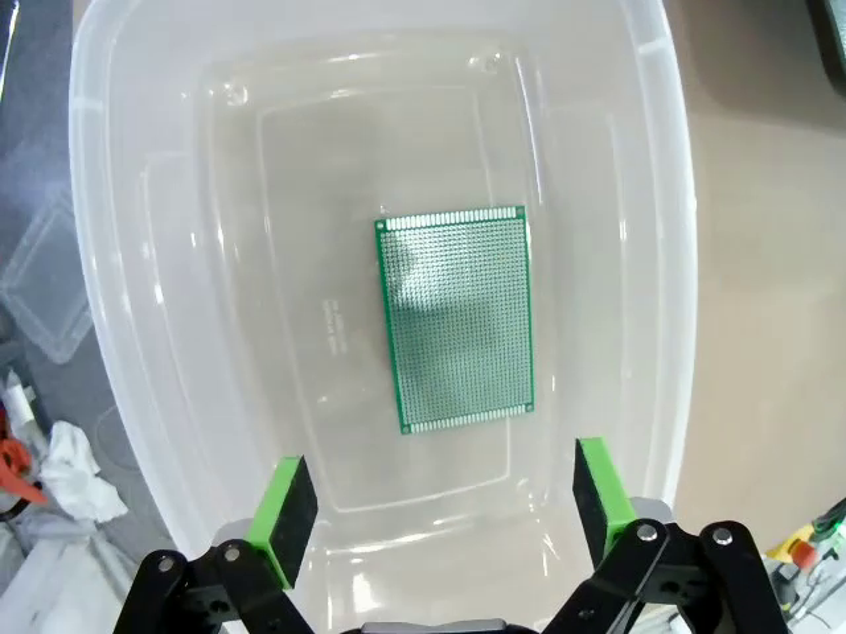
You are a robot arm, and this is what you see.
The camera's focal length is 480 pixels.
* **gripper opening for the flat green PCB:** 3.2 inches
* **the flat green PCB size along longest axis:** 4.7 inches
* **distance camera to the flat green PCB:** 10.1 inches
